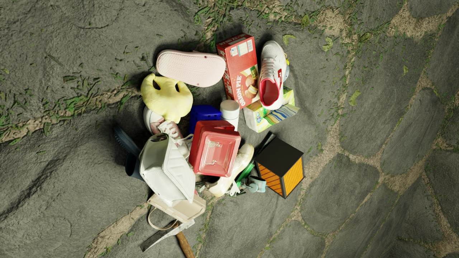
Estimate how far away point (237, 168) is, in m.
1.210
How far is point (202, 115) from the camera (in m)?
1.053
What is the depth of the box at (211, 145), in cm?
104.3
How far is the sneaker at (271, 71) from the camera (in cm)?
110.5
